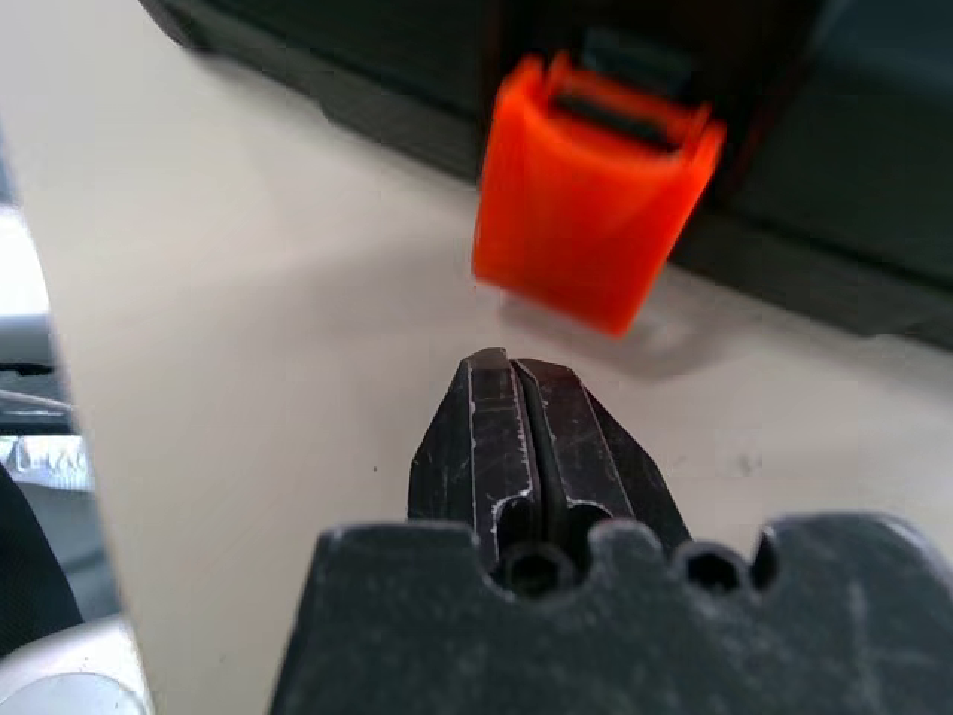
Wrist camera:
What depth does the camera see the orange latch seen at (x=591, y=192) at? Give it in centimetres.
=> 7.3 centimetres.
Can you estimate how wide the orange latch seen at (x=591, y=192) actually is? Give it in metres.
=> 0.027 metres.
